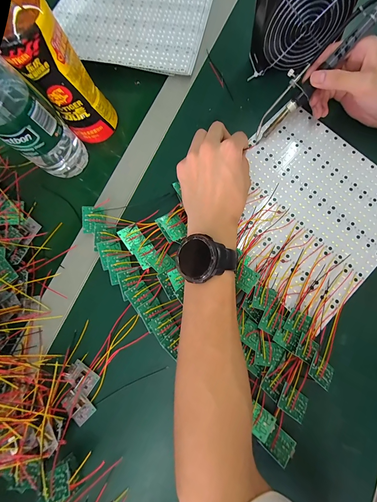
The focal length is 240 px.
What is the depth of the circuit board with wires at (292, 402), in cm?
26.7
